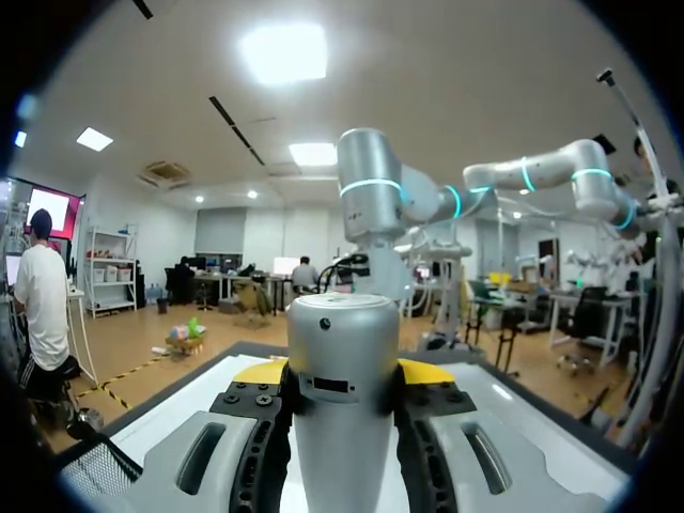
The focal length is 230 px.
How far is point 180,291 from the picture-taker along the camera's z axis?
421.9cm

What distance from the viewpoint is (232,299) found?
4156 millimetres

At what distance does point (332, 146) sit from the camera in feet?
9.075

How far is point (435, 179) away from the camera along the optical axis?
351.4 cm

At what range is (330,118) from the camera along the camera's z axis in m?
2.129

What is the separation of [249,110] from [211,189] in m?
2.743

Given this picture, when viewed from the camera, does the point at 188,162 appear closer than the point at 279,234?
Yes

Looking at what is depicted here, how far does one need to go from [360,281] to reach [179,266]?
18.265 feet

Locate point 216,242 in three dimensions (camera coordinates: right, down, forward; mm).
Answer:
(-3200, -553, 4859)

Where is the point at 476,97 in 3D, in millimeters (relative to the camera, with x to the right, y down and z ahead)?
(1230, -1599, 1457)

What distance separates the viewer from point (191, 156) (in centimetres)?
255.4

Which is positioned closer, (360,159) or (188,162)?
(360,159)

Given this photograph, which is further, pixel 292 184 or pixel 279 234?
pixel 279 234

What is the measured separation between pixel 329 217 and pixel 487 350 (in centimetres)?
395.7

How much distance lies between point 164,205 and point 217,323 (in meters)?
3.218

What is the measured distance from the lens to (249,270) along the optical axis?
4.624m

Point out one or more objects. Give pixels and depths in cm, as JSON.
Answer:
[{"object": "probe", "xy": [345, 395], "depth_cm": 7.5}]

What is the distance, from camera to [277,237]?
4864 millimetres
